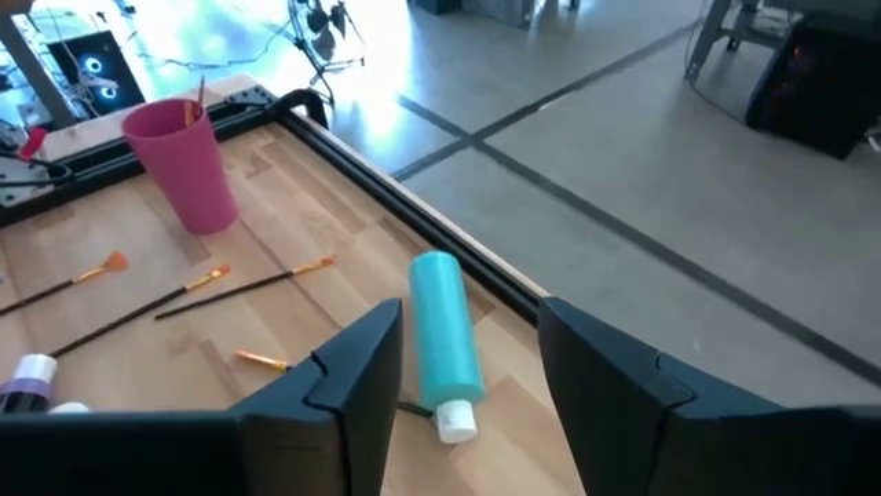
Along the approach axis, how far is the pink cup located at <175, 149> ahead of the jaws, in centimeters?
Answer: Around 32.7cm forward.
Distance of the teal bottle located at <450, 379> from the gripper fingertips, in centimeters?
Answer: Estimated at 23.3cm.
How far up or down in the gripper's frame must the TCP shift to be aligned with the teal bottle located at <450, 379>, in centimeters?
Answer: The gripper should go 15.2cm down.
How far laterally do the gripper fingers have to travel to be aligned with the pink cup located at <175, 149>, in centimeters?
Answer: Approximately 25.9cm to the left.
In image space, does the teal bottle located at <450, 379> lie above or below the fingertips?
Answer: In the photo, the teal bottle located at <450, 379> is below the fingertips.
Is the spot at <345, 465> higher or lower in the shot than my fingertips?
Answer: The spot at <345, 465> is lower in the shot.
